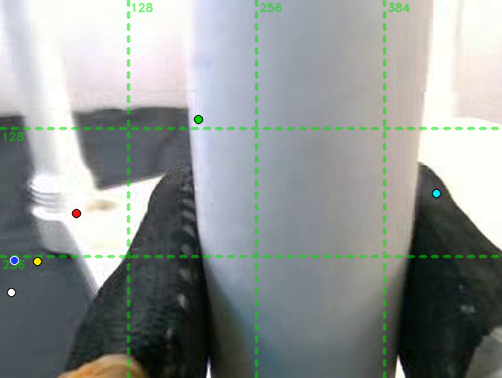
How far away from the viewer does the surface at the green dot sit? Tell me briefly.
Close to 6.2 cm.
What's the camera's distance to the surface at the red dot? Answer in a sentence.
It's 36.3 cm away.
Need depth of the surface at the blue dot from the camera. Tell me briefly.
35.2 cm from the camera.
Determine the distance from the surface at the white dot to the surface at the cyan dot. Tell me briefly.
32.2 cm or so.
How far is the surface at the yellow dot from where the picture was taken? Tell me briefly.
Roughly 35.0 cm.
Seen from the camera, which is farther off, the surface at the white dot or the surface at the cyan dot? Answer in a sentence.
The surface at the white dot lies farther out.
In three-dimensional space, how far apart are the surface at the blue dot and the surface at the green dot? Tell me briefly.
About 34.4 cm, straight-line.
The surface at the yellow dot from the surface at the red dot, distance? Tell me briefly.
4.5 cm
